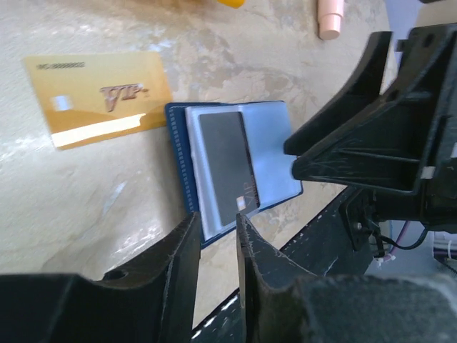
**In the camera's view, shifting the gripper which way, right or left, would narrow the sideways gap to the yellow-gold VIP card @ <96, 98>?**
left

**Which side of the dark grey plastic card @ <223, 128> would I tap, left or right as seen in the image, to move it farther from the yellow-gold VIP card @ <96, 98>?**
left

